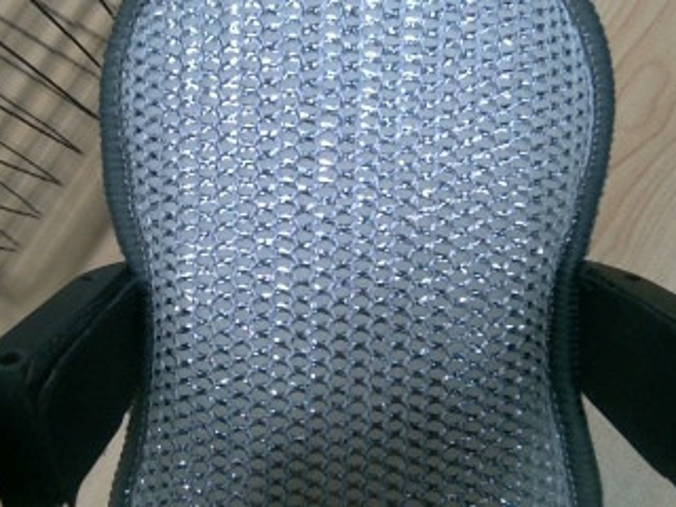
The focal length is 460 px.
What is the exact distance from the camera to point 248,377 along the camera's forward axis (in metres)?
0.077

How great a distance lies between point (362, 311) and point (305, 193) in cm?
2.2

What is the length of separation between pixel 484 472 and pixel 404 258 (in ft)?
0.138

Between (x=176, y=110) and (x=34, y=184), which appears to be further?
(x=34, y=184)

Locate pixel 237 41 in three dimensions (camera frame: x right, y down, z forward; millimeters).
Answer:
(-16, -35, 74)

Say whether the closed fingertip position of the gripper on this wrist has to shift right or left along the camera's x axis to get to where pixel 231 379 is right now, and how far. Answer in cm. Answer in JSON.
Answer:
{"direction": "left", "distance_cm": 1.8}

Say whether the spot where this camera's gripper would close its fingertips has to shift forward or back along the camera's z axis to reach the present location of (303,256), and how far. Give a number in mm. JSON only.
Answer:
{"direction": "back", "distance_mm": 37}

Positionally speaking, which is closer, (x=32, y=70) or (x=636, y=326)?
(x=636, y=326)

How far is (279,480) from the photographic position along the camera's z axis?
0.080 meters

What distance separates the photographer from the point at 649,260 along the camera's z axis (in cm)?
14.9

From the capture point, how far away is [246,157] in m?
0.076

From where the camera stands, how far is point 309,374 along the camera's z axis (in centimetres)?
7.8

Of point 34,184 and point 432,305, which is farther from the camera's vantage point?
point 34,184

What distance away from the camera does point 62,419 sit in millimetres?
59

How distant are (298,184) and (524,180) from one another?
3.8cm

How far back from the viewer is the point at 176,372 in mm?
78

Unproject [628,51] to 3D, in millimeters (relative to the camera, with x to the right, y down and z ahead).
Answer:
(94, -65, 156)

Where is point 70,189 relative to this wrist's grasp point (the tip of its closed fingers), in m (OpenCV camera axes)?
(-0.097, -0.031, 0.044)

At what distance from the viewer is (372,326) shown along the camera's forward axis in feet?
0.261

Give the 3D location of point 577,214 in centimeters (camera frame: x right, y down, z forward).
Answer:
(4.2, -0.7, 8.3)

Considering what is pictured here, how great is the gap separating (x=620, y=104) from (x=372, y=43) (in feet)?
0.383

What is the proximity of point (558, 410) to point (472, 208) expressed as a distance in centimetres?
4.1

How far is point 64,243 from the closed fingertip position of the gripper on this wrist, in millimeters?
107

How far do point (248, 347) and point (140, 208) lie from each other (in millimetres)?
30

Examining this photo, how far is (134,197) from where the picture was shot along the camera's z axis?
77 millimetres
